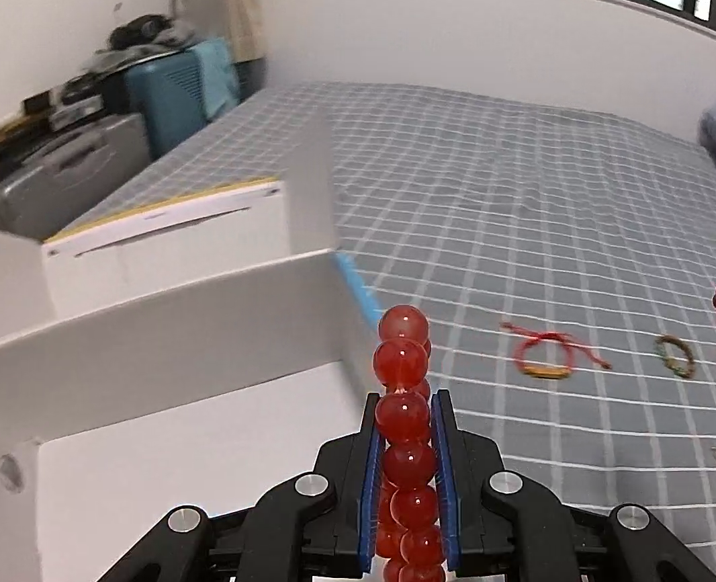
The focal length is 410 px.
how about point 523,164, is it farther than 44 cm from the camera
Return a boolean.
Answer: True
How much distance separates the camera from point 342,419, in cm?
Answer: 32.6 cm.
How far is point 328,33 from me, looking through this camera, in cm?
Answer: 111.5 cm.
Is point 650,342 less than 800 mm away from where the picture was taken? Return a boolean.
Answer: True
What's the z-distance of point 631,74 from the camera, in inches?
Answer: 34.7 in.
